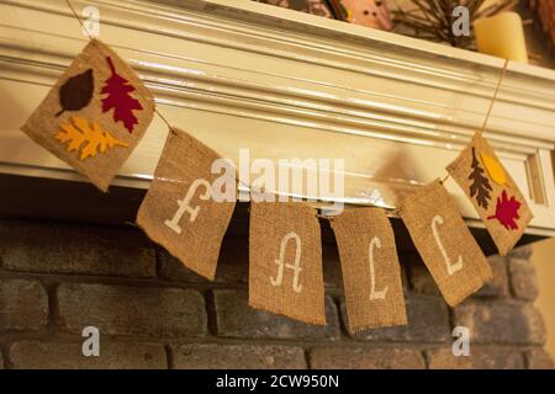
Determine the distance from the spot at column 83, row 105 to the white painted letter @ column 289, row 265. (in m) 0.33 meters
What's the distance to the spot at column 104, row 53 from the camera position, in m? 1.27 meters
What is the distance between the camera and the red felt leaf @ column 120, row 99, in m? 1.28 meters
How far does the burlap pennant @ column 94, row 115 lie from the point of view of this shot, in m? 1.25 meters
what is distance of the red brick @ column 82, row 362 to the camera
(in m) 1.46 meters
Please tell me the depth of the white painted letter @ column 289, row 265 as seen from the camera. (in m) 1.37 meters
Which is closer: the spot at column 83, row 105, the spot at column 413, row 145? The spot at column 83, row 105
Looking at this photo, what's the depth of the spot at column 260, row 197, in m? 1.39 meters
